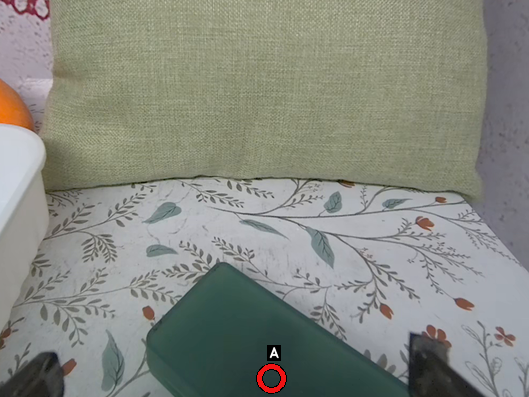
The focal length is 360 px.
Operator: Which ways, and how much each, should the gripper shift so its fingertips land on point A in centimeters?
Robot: right: 1.7, then down: 8.2, then forward: 5.7
